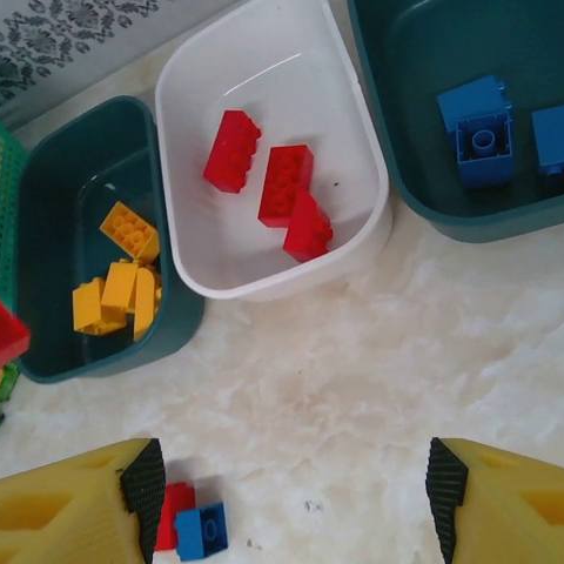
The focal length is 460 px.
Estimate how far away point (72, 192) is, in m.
0.485
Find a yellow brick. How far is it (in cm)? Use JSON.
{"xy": [127, 229], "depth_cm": 42.8}
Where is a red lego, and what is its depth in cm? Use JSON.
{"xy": [235, 147], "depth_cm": 39.0}
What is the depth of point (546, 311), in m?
0.288
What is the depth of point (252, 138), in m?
0.405
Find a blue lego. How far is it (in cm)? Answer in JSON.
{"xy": [201, 528], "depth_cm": 31.7}
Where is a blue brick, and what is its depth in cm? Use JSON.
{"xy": [483, 138], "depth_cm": 29.5}
